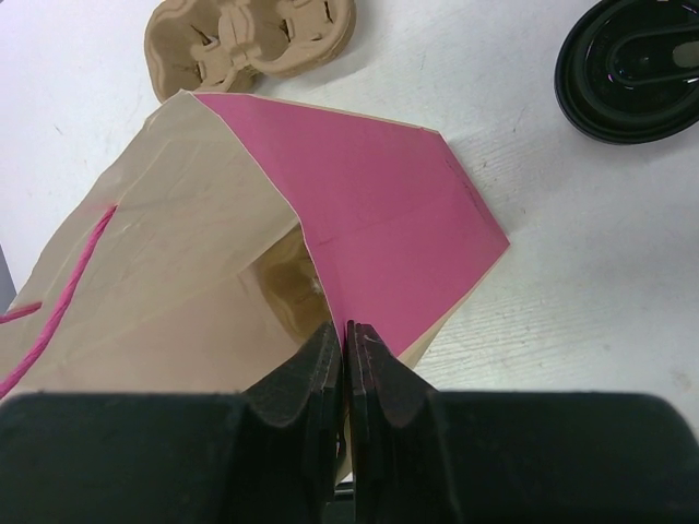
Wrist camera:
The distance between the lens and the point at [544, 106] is 350 mm.
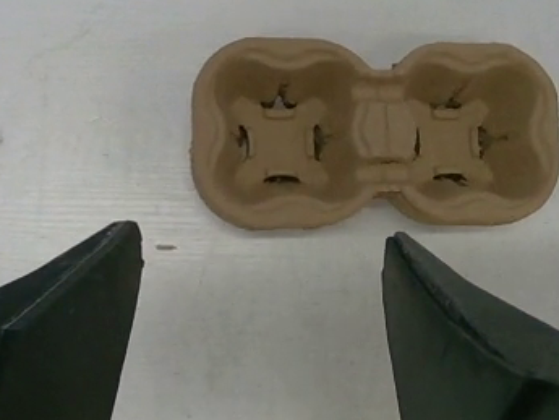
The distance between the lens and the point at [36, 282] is 105 mm.
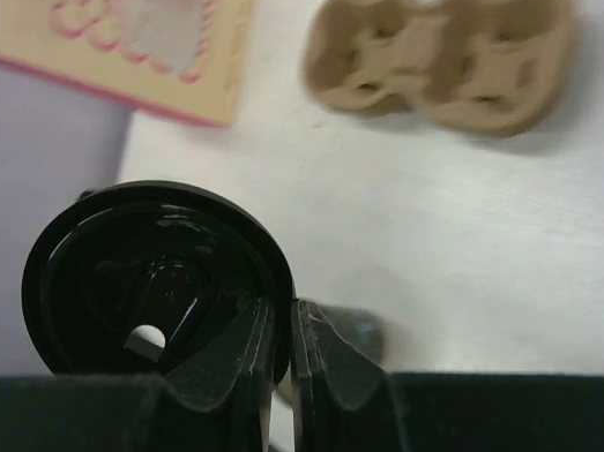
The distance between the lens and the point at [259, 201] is 539 mm.
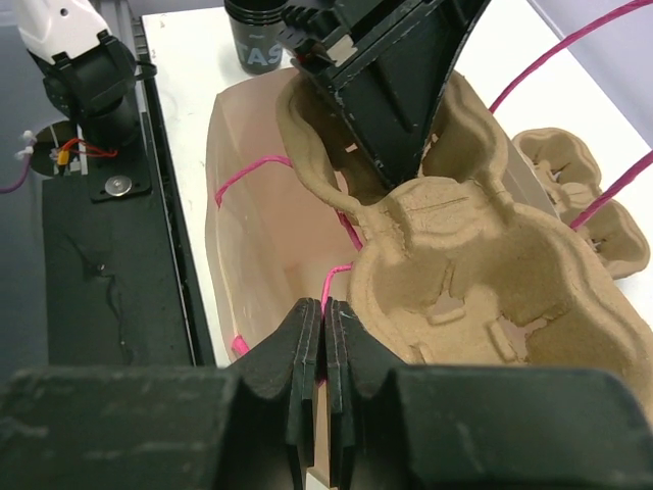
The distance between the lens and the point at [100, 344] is 405 mm.
